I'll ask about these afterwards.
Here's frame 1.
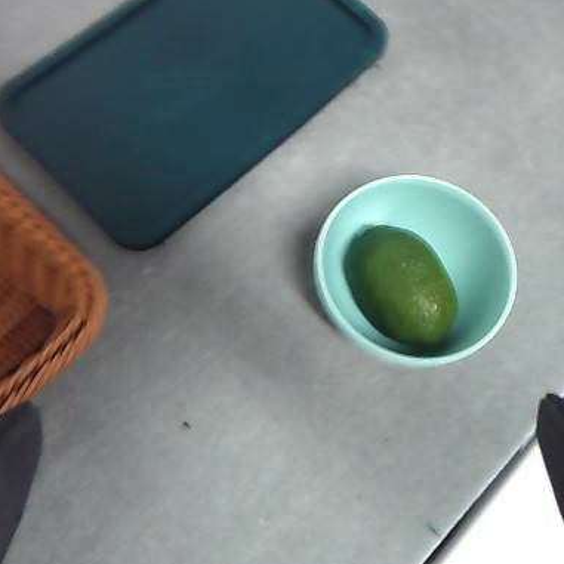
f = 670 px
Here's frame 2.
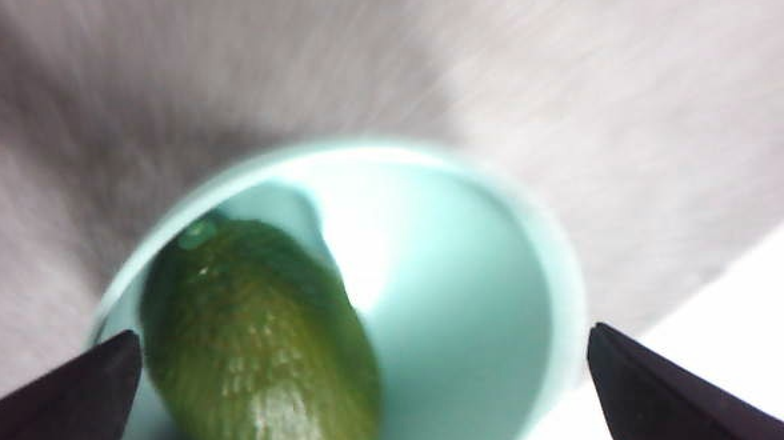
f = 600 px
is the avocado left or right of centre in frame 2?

left

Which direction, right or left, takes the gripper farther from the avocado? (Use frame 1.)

left

